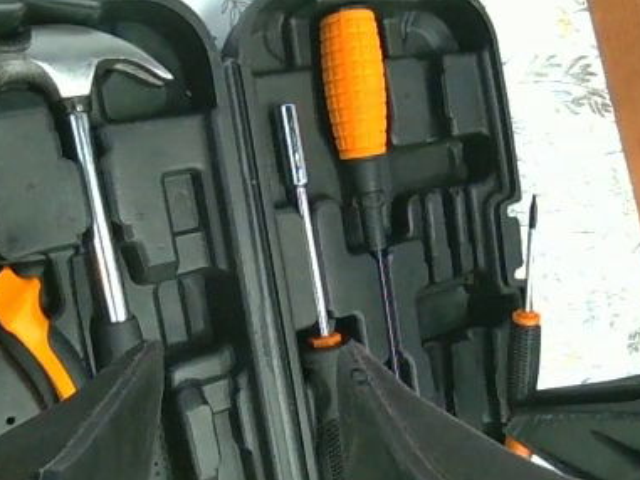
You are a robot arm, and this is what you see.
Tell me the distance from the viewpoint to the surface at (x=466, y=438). It's 9.2 cm away.
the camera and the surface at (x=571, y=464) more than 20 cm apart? yes
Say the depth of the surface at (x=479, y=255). About 33.1 cm.
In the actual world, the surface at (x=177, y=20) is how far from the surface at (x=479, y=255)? It's about 18.3 cm.
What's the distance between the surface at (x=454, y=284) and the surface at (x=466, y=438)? Around 24.8 cm, point to point.
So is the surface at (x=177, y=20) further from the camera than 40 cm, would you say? no
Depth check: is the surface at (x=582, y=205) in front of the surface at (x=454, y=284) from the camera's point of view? no
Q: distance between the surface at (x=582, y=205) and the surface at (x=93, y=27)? Close to 31.2 cm.
